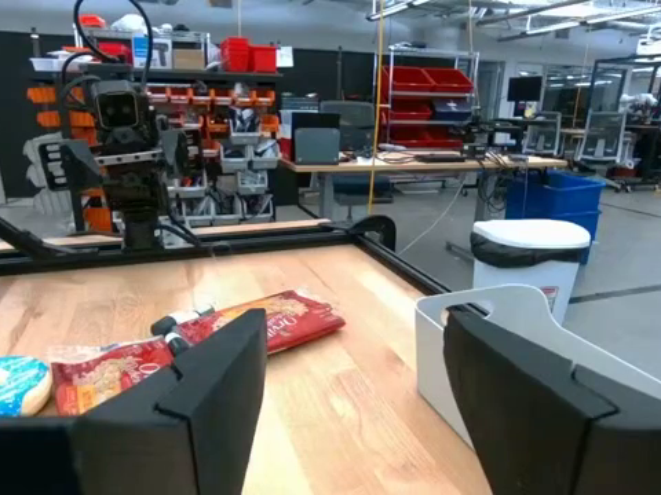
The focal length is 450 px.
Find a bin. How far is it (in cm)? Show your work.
Pixel: (526, 252)
Opposite edges: (471, 240), (574, 276)
Apparent size = sqrt((574 - 471)^2 + (276 - 240)^2) = 109 px
Physical size: about 41.2 cm
Depth = focal length * physical size / apparent size = 450 * 41.2 / 109 = 170.1 cm
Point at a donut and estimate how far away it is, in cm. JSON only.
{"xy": [0, 387], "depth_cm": 35.0}
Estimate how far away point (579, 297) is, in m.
2.474
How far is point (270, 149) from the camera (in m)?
2.209
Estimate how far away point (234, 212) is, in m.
2.314
